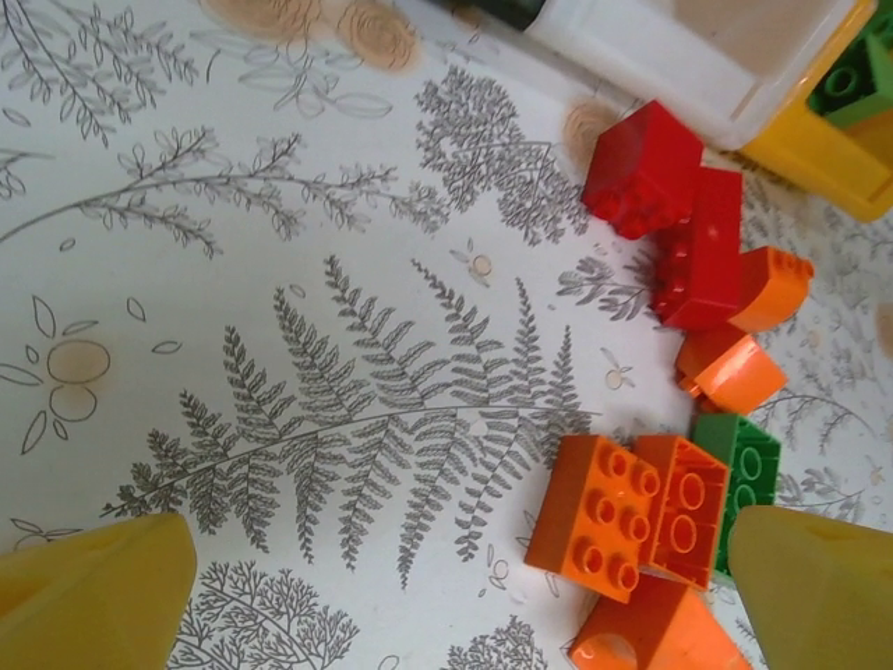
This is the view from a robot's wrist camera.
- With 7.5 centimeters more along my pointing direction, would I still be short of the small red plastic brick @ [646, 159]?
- Yes
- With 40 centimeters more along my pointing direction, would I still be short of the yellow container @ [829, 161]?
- No
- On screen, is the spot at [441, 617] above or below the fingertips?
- In the shot, the spot at [441, 617] is below the fingertips.
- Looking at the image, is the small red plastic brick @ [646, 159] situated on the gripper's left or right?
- Right, I think.
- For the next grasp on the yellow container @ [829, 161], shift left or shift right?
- Right, that's it.
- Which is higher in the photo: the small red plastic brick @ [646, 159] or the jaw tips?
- In the photo, the small red plastic brick @ [646, 159] appears higher than the jaw tips.
